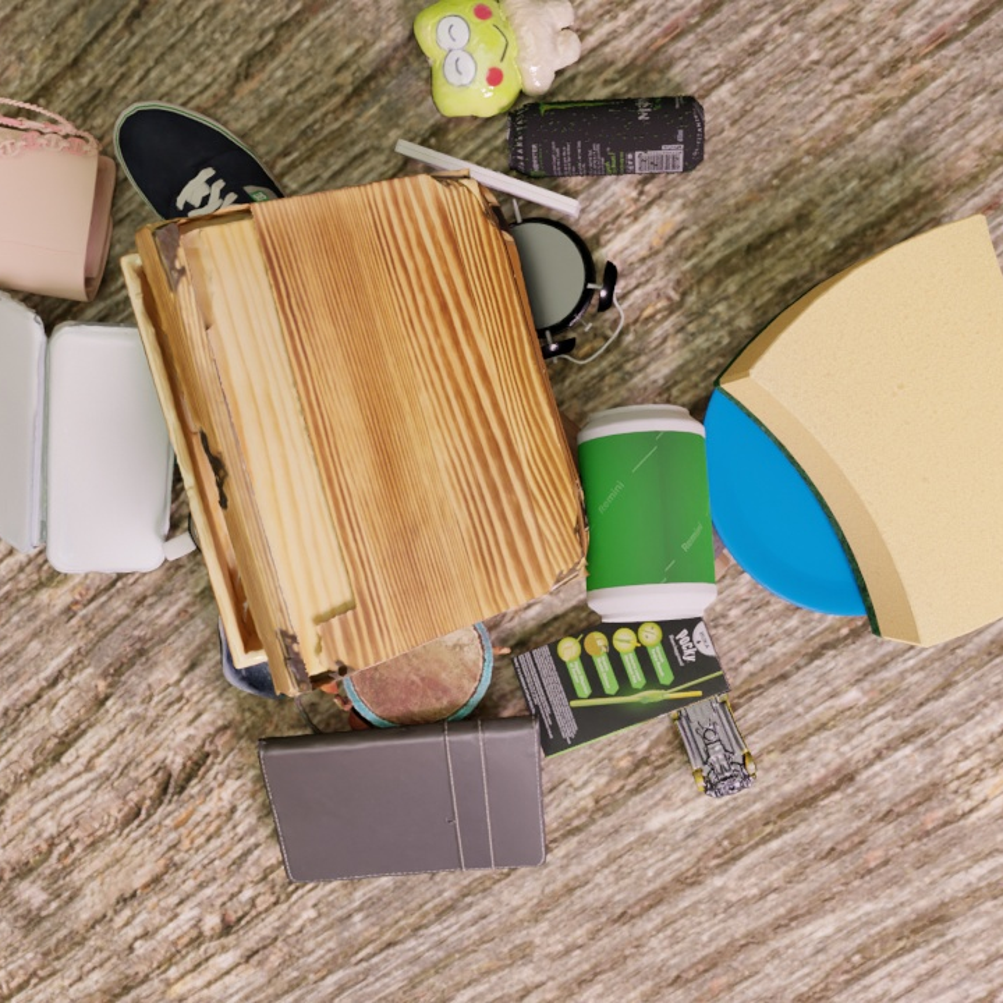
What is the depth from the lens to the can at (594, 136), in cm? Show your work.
Opposite edges: (507, 140), (704, 133)
Physical size across the view ≈ 14.0 cm
Size in pixels = √((704 - 507)² + (140 - 133)²) = 197 px
Focal length ≈ 1280 px
Distance from the camera = focal length · physical size / size in pixels = 1280 · 14.0 / 197 = 91.0 cm
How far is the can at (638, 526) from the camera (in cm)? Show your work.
Opposite edges: (639, 405), (655, 622)
Physical size across the view ≈ 14.9 cm
Size in pixels = √((655 - 639)² + (622 - 405)²) = 218 px
Distance from the camera = focal length · physical size / size in pixels = 1280 · 14.9 / 218 = 87.5 cm
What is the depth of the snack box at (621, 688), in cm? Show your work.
Opposite edges: (527, 707), (711, 640)
Physical size across the view ≈ 14.9 cm
Size in pixels = √((711 - 527)² + (707 - 640)²) = 196 px
Distance from the camera = focal length · physical size / size in pixels = 1280 · 14.9 / 196 = 97.3 cm
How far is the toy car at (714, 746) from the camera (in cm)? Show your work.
Opposite edges: (696, 702), (733, 794)
Physical size across the view ≈ 7.7 cm
Size in pixels = √((733 - 696)² + (794 - 702)²) = 99 px
Distance from the camera = focal length · physical size / size in pixels = 1280 · 7.7 / 99 = 99.6 cm
